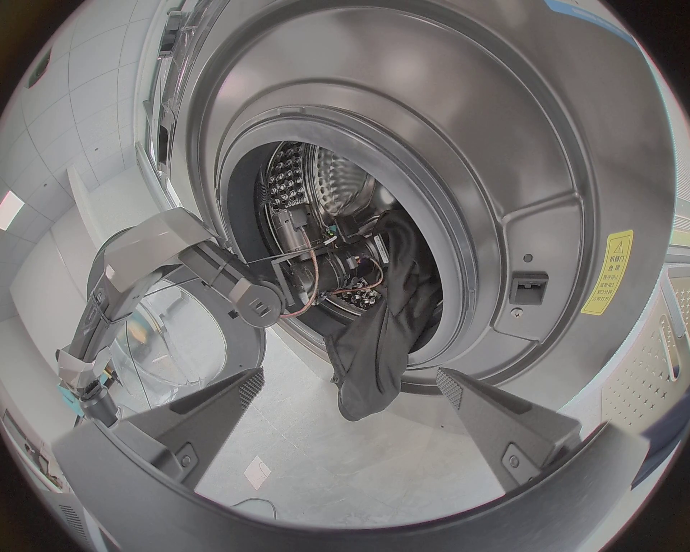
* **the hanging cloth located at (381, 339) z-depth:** 9.4 inches
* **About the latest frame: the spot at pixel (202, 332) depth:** 12.1 inches
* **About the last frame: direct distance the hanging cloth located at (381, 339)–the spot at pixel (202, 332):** 13.4 inches
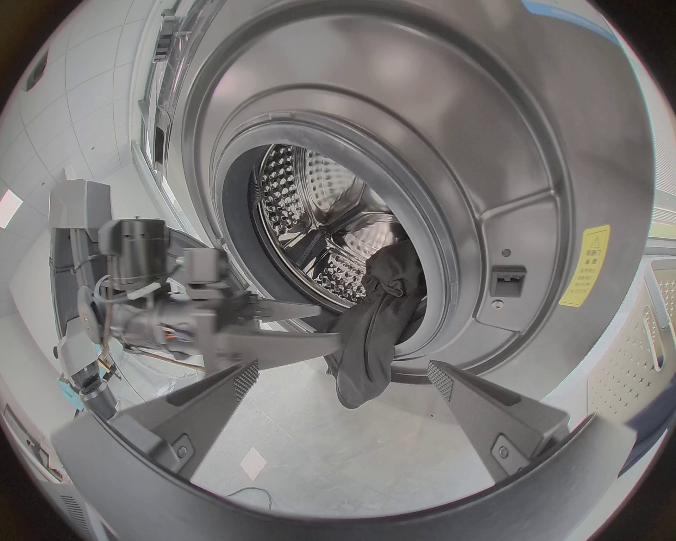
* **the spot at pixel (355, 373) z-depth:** 9.4 inches
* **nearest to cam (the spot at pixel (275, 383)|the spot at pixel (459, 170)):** the spot at pixel (459, 170)
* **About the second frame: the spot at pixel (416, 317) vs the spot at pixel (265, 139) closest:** the spot at pixel (265, 139)
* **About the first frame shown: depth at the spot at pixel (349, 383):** 9.8 inches
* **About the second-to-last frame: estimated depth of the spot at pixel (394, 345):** 8.7 inches
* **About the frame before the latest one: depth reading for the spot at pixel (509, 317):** 4.0 inches
